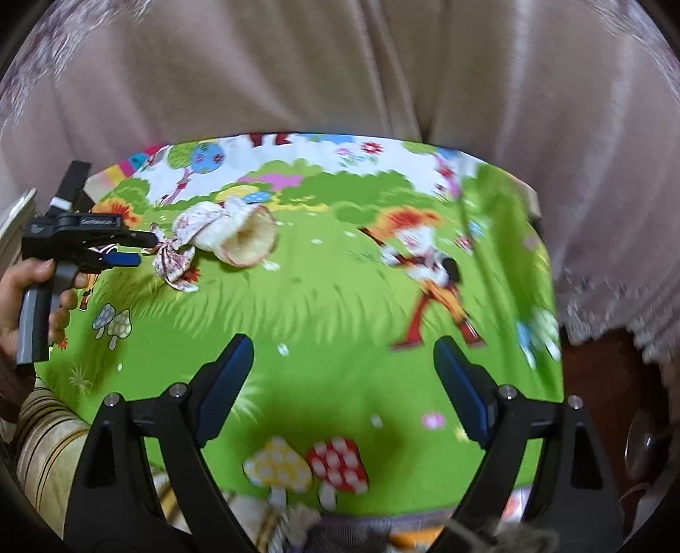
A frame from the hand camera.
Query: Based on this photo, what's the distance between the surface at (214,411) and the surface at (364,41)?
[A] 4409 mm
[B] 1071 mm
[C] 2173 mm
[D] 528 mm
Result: D
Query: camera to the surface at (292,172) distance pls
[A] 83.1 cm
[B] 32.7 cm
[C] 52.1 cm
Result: C
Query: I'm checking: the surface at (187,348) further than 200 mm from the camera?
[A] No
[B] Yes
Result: B
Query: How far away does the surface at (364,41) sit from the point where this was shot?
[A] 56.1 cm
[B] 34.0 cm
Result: B
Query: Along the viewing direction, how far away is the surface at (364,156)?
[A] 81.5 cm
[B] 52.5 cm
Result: B
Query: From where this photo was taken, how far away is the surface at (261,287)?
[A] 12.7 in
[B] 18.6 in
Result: A
